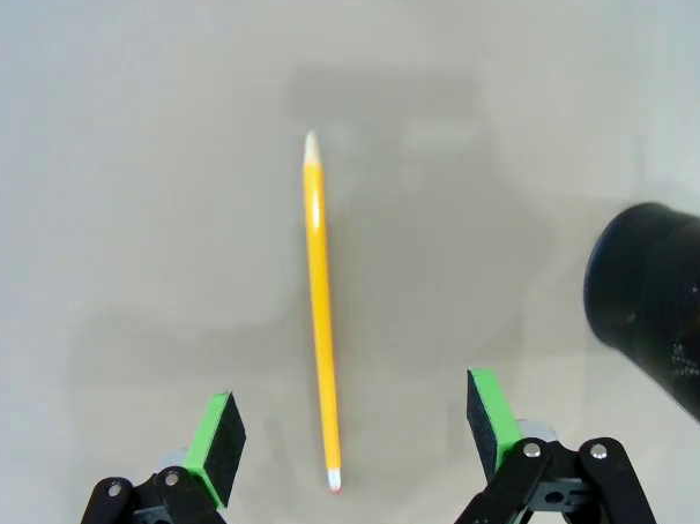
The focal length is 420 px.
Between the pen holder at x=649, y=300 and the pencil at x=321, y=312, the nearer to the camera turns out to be the pen holder.
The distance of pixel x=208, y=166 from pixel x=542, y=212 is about 6.0 inches.
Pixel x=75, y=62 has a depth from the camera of 6.4 inches.
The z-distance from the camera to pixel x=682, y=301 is 4.7 inches.
